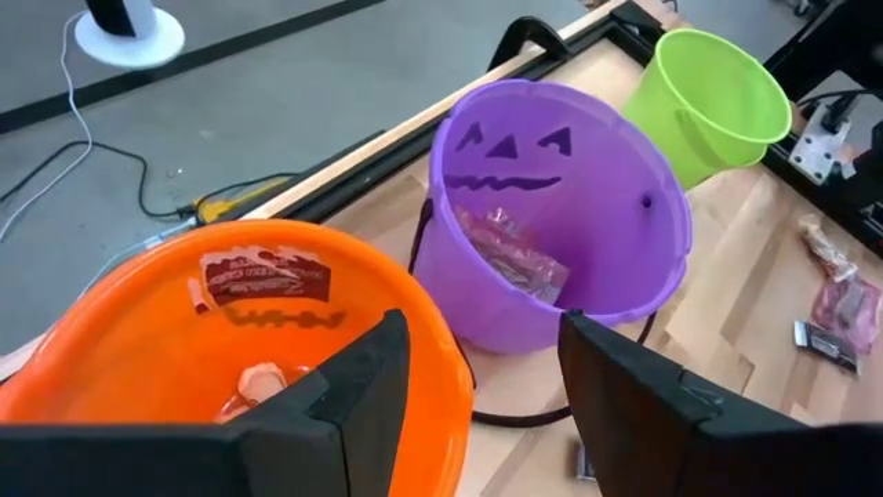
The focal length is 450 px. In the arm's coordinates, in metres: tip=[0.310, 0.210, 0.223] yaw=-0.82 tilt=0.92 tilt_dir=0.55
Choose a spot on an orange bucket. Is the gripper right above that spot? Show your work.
Orange bucket: at (142, 358)
Spot straight below the gripper: (375, 452)
Offset right in the image ≈ -0.123 m
Offset up in the image ≈ 0.025 m
Image right, in the arm's axes = (cos(yaw), sin(yaw)) = (cos(-0.82), sin(-0.82)) = (0.682, -0.731)
Image up, in the arm's axes = (-sin(yaw), cos(yaw)) = (0.731, 0.682)
Move = offset right × image right + offset up × image up = -0.123 × (0.682, -0.731) + 0.025 × (0.731, 0.682) = (-0.066, 0.107) m
New position = tip + move = (0.310, 0.210) + (-0.066, 0.107) = (0.244, 0.317) m
Length of the move = √((-0.066)² + 0.107²) = 0.126 m
Lined up (within 0.02 m)? 0.126 ≥ 0.02, so no
